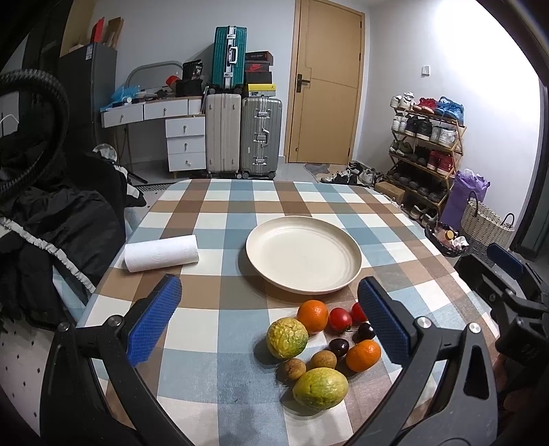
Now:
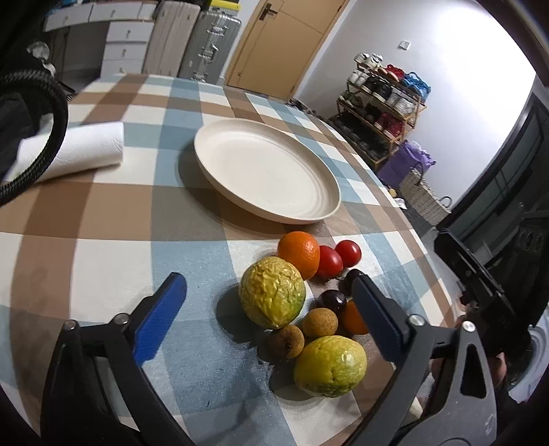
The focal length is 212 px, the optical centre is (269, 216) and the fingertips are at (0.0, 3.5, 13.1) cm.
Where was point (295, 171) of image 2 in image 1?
[329, 250]
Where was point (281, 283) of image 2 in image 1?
[285, 331]
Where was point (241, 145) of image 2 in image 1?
[283, 238]
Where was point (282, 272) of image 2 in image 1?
[287, 325]
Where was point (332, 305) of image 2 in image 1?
[336, 349]
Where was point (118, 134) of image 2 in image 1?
[193, 244]
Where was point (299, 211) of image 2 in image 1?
[327, 284]
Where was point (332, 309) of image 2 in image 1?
[333, 351]
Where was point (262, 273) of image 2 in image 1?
[275, 326]
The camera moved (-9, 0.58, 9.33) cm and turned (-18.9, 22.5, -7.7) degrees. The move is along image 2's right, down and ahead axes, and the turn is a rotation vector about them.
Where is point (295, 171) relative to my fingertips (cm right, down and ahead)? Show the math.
In image 1: (329, 250)
Lens distortion: small
Corrected for the turn = (329, 250) rotated by (18.9, -22.5, 7.7) degrees = (243, 181)
Parallax in x = 243 - 295 = -52 px
Pixels from centre = 243 - 269 = -26 px
Depth = (focal length * move right - pixels from centre * move ahead) / parallax = (212 * (-9) - (-26) * 9.33) / (-52) = (-1908 - (-242.58)) / (-52) = -1665.42 / (-52) = 32.0 cm
Right of the camera ~ 4.2 cm
Down from the camera ~ -6.9 cm
Offset = (right, down, depth) - fingertips = (4.2, -6.9, 32.0) - (0.0, 3.5, 13.1) = (4.2, -10.4, 18.9) cm
Between the fingers? no
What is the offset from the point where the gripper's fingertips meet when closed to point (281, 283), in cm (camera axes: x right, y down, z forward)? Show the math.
In image 1: (285, 331)
Lens distortion: large, but it mostly cancels out here
Corrected for the turn = (285, 331) rotated by (18.9, -22.5, 7.7) degrees = (191, 251)
Parallax in x = 191 - 281 = -90 px
Pixels from centre = 191 - 269 = -78 px
Depth = (focal length * move right - pixels from centre * move ahead) / parallax = (212 * (-9) - (-78) * 9.33) / (-90) = (-1908 - (-727.74)) / (-90) = -1180.26 / (-90) = 13.1 cm
Right of the camera ~ 0.8 cm
Down from the camera ~ 4.3 cm
Offset = (right, down, depth) - fingertips = (0.8, 4.3, 13.1) - (0.0, 3.5, 13.1) = (0.8, 0.8, 0.0) cm
Between the fingers? yes
